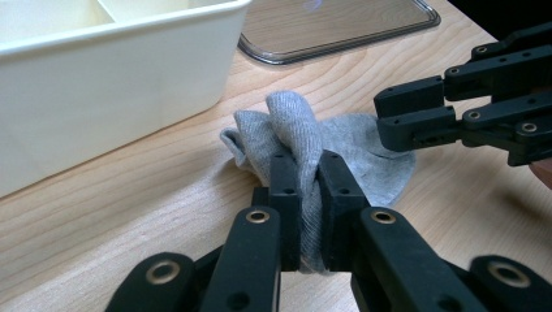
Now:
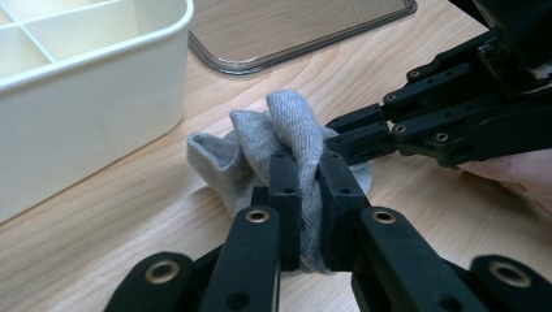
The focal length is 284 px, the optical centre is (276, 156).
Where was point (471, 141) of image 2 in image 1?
moved
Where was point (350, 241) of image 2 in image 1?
on the gripper
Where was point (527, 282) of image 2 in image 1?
on the gripper
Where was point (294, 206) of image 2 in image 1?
on the gripper
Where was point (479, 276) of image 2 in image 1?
on the gripper
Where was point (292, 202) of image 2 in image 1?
on the gripper
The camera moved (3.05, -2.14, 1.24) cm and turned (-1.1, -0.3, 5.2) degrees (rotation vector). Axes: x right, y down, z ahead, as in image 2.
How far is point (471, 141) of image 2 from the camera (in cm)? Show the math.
Same point in image 1: it moved, so can't triangulate
Depth by eye ~ 17.8 cm
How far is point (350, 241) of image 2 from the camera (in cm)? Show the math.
Same point in image 1: it moves with the camera, so can't triangulate
Depth by eye ~ 8.7 cm
